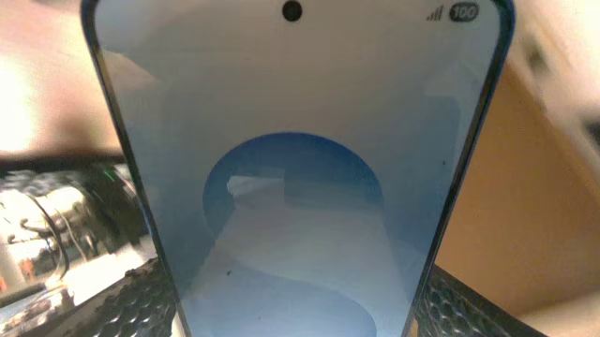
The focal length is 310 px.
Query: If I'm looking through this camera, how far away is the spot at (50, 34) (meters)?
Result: roughly 0.275 m
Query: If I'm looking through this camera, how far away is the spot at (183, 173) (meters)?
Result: roughly 0.071 m
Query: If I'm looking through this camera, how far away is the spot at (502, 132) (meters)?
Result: roughly 0.769 m
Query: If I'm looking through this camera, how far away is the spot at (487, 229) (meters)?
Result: roughly 0.790 m
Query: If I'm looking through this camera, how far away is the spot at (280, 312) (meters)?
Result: roughly 0.092 m
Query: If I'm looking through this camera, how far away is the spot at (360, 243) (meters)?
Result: roughly 0.079 m
